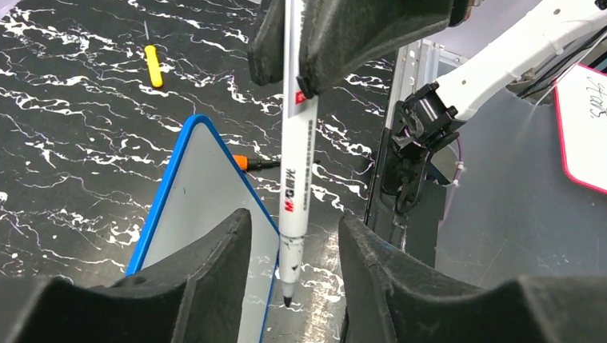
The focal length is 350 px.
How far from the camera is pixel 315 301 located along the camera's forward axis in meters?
0.487

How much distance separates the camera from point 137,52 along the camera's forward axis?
614 millimetres

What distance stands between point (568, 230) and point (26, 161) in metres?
0.900

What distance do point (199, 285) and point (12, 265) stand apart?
519mm

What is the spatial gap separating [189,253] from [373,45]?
0.272 feet

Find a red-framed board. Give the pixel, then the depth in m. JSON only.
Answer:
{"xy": [605, 131], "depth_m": 0.725}

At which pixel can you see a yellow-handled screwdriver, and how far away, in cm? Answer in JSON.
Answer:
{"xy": [153, 64], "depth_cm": 59.3}

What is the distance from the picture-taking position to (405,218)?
57.0 cm

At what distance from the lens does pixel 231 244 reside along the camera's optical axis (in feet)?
0.329

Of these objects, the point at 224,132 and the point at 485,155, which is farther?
the point at 485,155

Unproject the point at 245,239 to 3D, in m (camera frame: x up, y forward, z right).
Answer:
(-0.024, 0.124, -0.021)

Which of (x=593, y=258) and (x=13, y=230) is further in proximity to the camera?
(x=593, y=258)

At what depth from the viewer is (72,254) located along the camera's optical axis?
1.489 feet

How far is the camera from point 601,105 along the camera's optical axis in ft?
2.490

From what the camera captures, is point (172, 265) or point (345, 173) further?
point (345, 173)

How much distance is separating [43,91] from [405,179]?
61.3cm

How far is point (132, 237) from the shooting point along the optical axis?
1.569 feet

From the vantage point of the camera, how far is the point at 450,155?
0.634 metres

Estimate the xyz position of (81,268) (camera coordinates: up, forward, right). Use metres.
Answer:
(-0.128, 0.449, -0.295)
